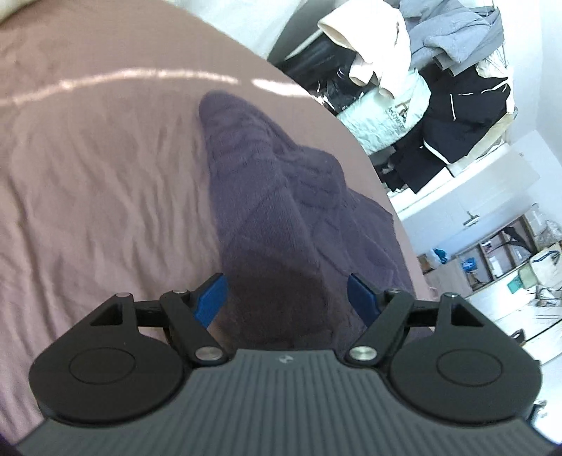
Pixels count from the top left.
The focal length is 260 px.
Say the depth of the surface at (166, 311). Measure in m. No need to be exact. about 0.08 meters
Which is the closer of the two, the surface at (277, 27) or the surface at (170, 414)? the surface at (170, 414)
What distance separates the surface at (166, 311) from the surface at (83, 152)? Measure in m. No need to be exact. about 0.16 meters
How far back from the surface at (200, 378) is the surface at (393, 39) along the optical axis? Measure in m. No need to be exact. about 0.79 meters
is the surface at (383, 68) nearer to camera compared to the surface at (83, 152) no
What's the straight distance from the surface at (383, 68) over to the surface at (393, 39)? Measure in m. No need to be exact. about 0.16 meters
